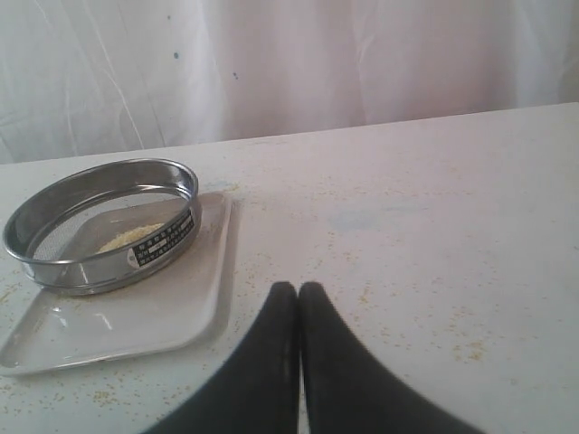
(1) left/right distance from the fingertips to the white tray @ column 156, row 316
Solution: 0.120 meters to the left.
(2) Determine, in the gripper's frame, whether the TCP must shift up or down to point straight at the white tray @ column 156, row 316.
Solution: Down.
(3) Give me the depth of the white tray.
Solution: Approx. 0.409 meters.
